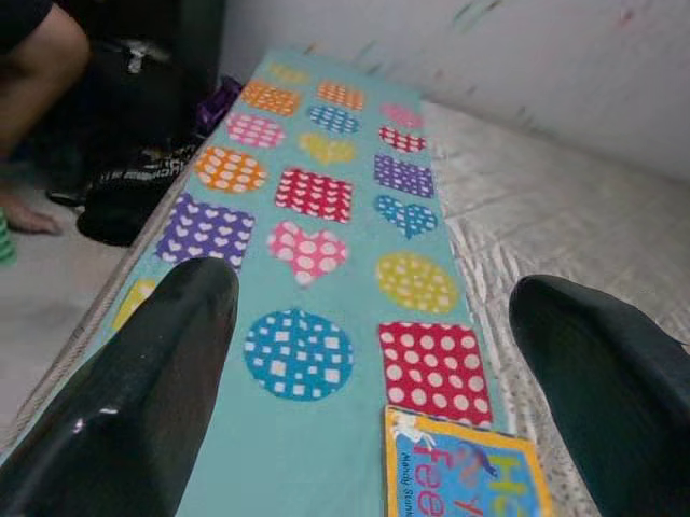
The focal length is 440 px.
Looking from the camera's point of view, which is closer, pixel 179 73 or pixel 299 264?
pixel 299 264

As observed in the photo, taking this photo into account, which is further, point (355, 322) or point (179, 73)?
point (179, 73)

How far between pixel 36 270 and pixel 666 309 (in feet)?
4.33

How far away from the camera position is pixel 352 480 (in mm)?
413

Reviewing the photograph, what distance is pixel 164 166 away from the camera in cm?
106.2

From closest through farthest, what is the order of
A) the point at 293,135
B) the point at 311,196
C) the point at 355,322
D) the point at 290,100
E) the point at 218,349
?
the point at 218,349, the point at 355,322, the point at 311,196, the point at 293,135, the point at 290,100

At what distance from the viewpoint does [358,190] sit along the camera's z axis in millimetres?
838

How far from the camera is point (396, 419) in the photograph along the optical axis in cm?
47.0

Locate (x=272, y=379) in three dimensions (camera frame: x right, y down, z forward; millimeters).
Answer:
(-85, 130, 478)

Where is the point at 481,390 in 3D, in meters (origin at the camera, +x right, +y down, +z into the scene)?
(0.163, 0.163, 0.549)

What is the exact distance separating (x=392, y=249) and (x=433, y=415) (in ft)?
0.98

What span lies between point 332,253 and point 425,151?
531mm

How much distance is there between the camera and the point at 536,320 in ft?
0.30

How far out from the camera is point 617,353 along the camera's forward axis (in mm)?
67

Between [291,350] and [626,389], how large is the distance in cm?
47.2

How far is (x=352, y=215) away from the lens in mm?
767

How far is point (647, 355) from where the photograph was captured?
0.210 ft

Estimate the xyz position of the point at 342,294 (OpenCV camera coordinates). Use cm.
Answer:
(-1.1, 4.8, 61.1)

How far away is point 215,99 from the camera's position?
1.24 meters

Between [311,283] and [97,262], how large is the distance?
0.70 meters

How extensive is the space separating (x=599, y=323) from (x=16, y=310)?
109.5 cm

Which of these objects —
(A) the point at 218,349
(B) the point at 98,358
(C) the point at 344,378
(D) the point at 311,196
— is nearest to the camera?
(B) the point at 98,358

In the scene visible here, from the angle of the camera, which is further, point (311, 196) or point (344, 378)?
point (311, 196)
